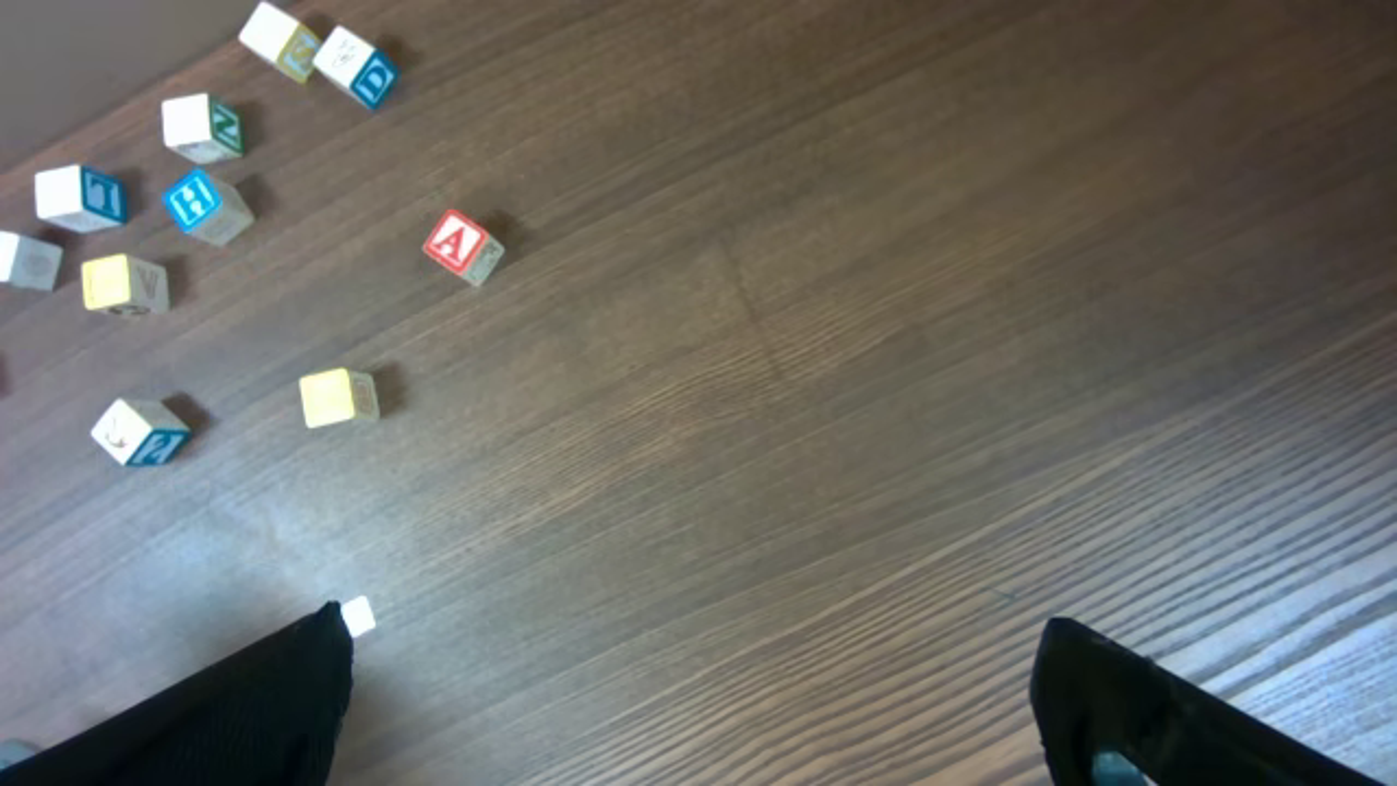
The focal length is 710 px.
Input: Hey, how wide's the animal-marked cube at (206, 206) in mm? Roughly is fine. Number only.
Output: 39
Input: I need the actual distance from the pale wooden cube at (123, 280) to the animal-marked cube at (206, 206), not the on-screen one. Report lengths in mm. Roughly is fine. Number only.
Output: 68
